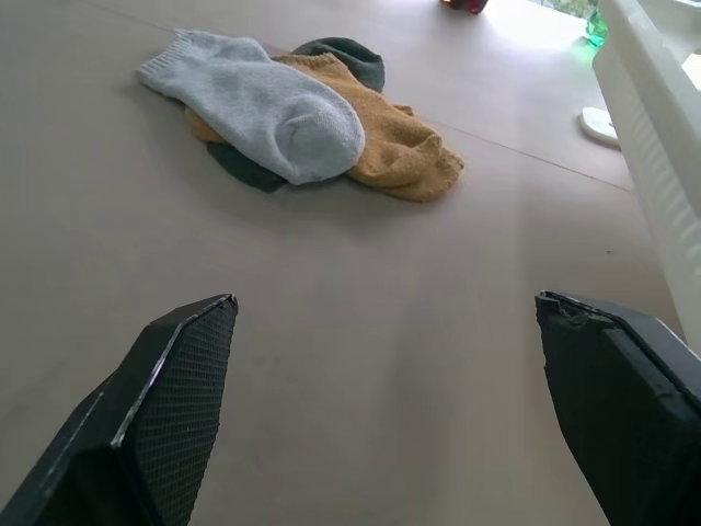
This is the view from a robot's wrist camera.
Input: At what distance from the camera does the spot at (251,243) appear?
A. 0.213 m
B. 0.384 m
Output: A.
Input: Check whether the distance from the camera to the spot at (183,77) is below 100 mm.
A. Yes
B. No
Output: B.
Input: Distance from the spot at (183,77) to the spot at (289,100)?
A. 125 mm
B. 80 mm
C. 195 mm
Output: B.
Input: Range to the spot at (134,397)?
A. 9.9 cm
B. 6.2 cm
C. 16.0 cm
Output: B.
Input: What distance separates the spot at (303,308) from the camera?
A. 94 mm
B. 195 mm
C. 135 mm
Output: B.
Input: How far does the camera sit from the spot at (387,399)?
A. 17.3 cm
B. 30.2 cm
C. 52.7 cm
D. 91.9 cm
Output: A.
